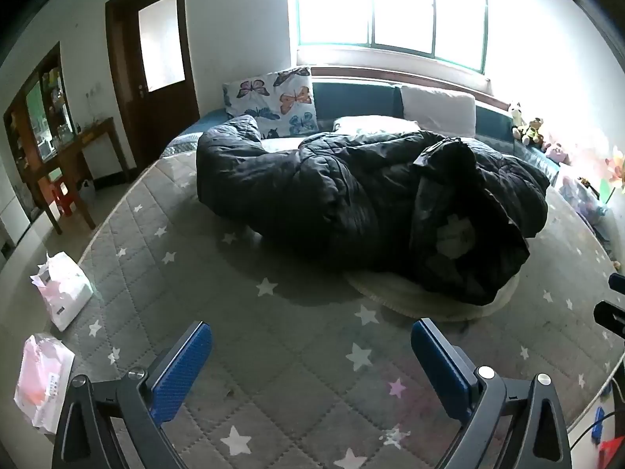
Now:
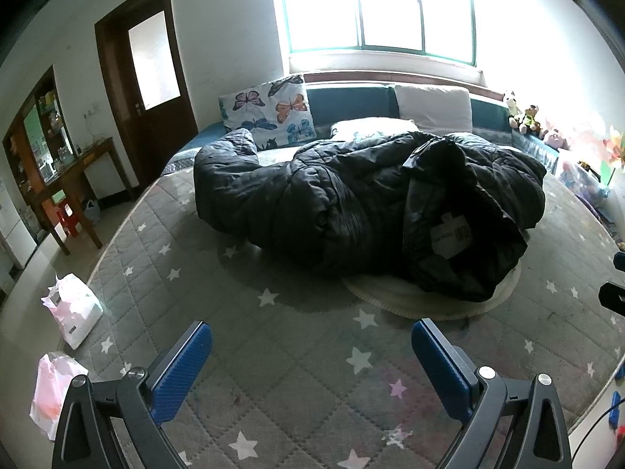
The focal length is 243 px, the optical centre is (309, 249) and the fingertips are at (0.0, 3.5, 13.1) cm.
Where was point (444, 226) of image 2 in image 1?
[449, 228]
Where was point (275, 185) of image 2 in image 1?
[283, 172]
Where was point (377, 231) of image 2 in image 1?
[384, 227]
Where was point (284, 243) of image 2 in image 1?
[288, 232]
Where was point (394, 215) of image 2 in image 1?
[401, 212]
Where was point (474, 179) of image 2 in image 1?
[483, 183]
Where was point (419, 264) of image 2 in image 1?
[425, 262]
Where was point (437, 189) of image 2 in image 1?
[446, 189]
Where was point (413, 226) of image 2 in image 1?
[422, 224]
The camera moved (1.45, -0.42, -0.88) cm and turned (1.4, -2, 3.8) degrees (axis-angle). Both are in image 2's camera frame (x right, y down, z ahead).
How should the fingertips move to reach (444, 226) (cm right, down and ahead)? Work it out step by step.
In image 1: (449, 228)
Lens distortion: too large to triangulate
Estimated depth ≈ 27.8 cm
Right of the camera ≈ 17.3 cm
Down from the camera ≈ -3.0 cm
From the fingertips = (right, down, depth) − fingertips = (17.3, -3.0, 27.8) − (0.0, 3.5, 13.1) = (17.3, -6.5, 14.7) cm
Would closing now pinch that exact spot? no
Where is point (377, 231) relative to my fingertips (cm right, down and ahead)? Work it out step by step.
In image 1: (384, 227)
Lens distortion: small
Corrected for the turn = (384, 227) rotated by (-1.4, 2, -3.8) degrees = (392, 228)
Shift in x = 392 − 377 = 15 px
Pixels from centre = 392 − 309 = 83 px
Depth = (focal length × move right − pixels from centre × move ahead) / shift = (243 × 1.45 − 83 × (-0.88)) / 15 = (352.35 − (-73.04)) / 15 = 425.39 / 15 = 28.4 cm
Right of the camera ≈ 8.1 cm
Down from the camera ≈ -2.1 cm
From the fingertips = (right, down, depth) − fingertips = (8.1, -2.1, 28.4) − (0.0, 3.5, 13.1) = (8.1, -5.6, 15.3) cm
Would closing now pinch that exact spot? no
